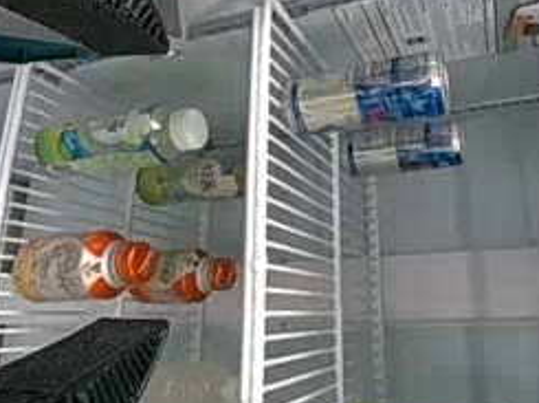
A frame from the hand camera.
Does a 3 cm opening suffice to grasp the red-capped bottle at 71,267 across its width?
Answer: Nope.
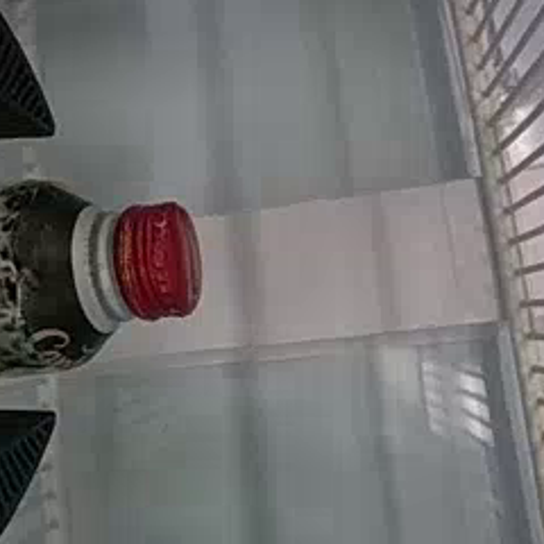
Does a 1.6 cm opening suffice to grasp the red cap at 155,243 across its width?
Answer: Nope.
